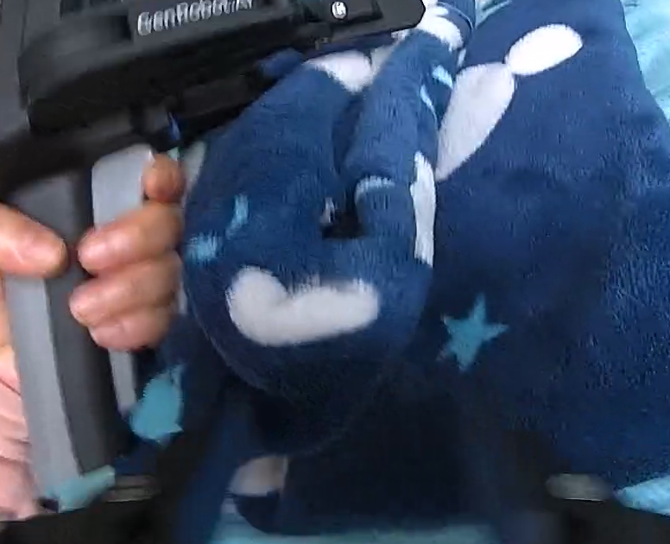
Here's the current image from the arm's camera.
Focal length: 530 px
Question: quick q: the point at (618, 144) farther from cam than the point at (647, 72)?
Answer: No.

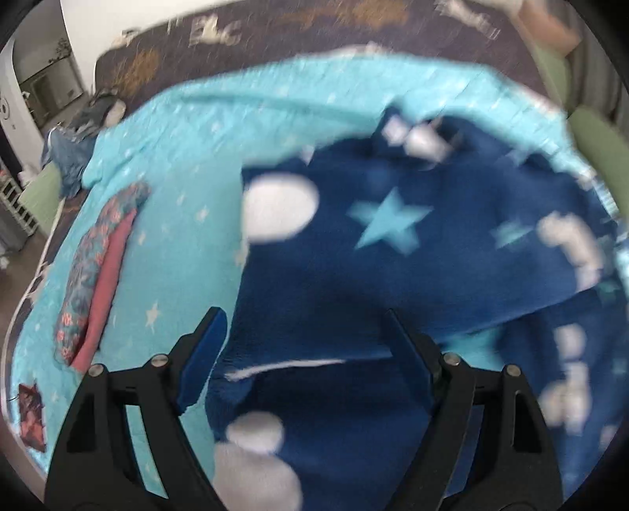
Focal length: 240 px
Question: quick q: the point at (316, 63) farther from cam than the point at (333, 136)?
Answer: Yes.

